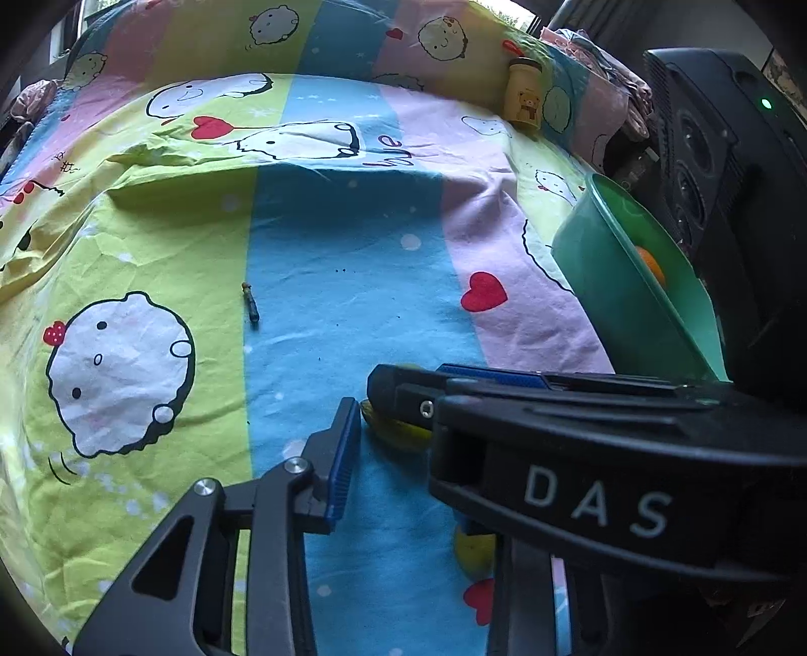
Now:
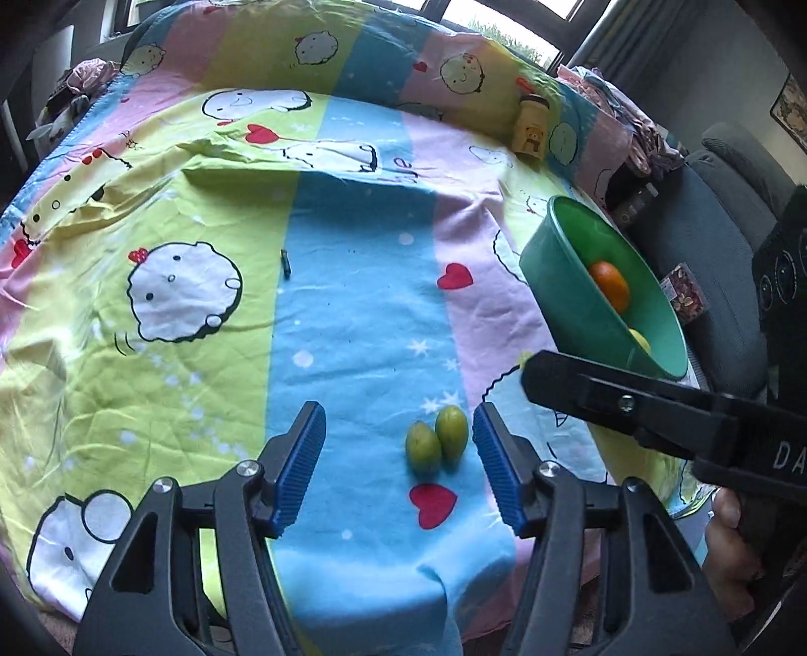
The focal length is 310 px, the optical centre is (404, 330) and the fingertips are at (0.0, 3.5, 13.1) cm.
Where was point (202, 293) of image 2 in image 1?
[141, 375]
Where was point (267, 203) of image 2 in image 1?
[217, 217]
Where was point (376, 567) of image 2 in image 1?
out of view
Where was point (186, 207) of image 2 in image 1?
[111, 244]
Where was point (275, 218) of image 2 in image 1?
[230, 238]
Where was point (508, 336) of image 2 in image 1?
[559, 367]
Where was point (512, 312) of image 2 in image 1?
[560, 333]
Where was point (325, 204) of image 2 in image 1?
[295, 207]
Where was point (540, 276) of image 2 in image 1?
[584, 280]
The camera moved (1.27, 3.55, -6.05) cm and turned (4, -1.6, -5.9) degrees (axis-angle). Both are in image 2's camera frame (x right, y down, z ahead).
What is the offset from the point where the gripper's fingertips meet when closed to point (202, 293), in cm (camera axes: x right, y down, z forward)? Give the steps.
Same point in image 1: (141, 375)
Lens distortion: too large to triangulate
Depth by eye ≈ 15.6 cm
Right of the camera ≈ -12.1 cm
Down from the camera ≈ -2.2 cm
From the fingertips = (right, down, depth) - fingertips = (-12.1, -2.2, 15.6) - (0.0, 3.5, 13.1) = (-12.1, -5.7, 2.5) cm
Between the fingers? no
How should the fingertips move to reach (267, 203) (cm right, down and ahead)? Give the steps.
Same point in image 1: (217, 217)
Lens distortion: too large to triangulate
Depth by eye ≈ 20.7 cm
Right of the camera ≈ -10.6 cm
Down from the camera ≈ -9.8 cm
From the fingertips = (right, down, depth) - fingertips = (-10.6, -9.8, 20.7) - (0.0, 3.5, 13.1) = (-10.6, -13.3, 7.6) cm
Between the fingers? no
